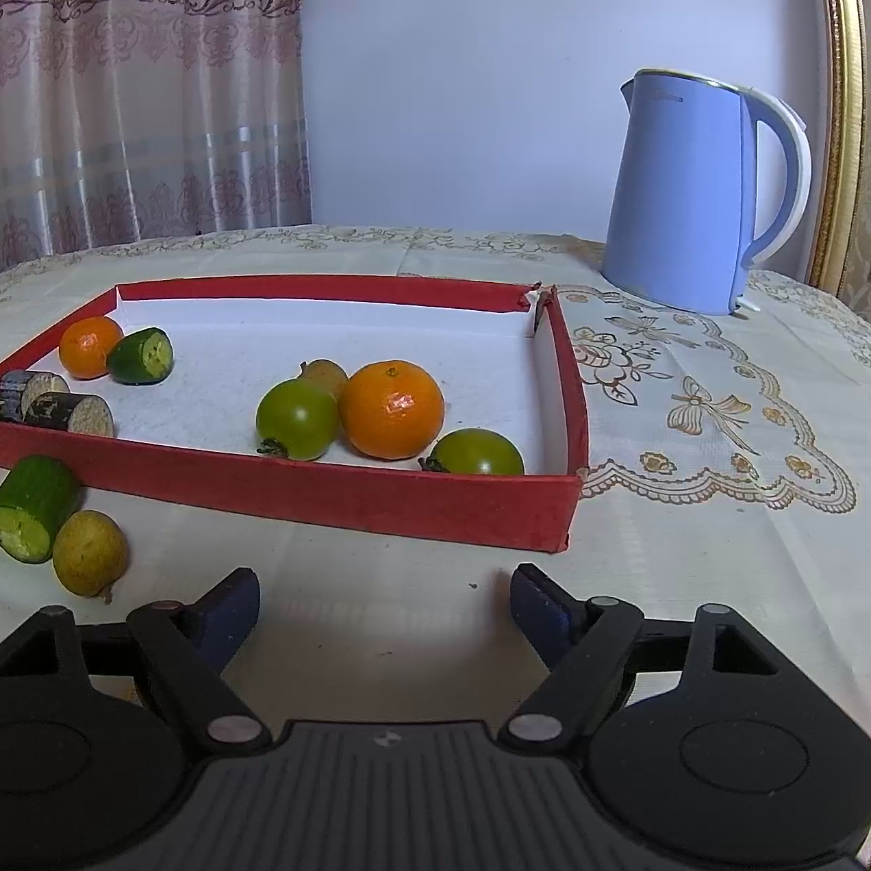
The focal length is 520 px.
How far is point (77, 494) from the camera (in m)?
0.19
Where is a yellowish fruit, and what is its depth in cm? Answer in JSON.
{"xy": [91, 545], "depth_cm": 14.8}
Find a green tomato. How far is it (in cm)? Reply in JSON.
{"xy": [296, 412], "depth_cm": 19.9}
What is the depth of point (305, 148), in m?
1.17
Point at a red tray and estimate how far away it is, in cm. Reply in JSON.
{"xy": [498, 511], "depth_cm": 16.4}
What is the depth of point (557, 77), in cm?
78.8
